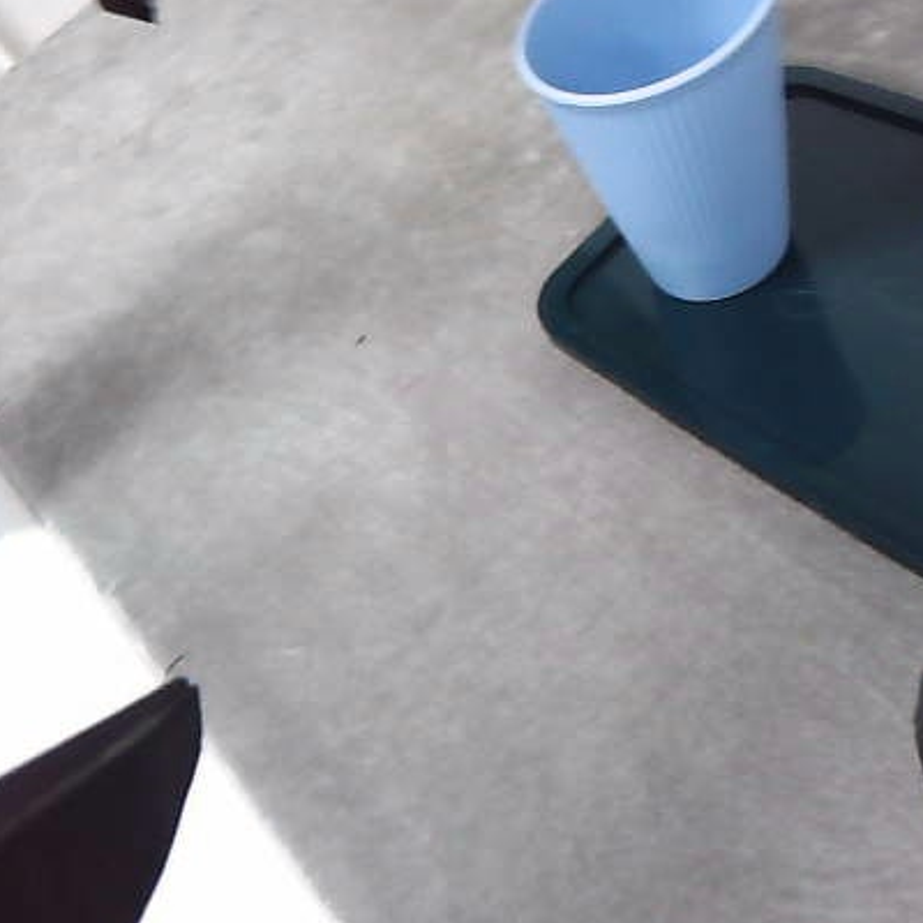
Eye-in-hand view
Query: Is it true that the blue cup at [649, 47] is anywhere but the left half of the image?
Result: yes
Query: If you had to point to where the blue cup is, would you point left or right of centre?
Result: right
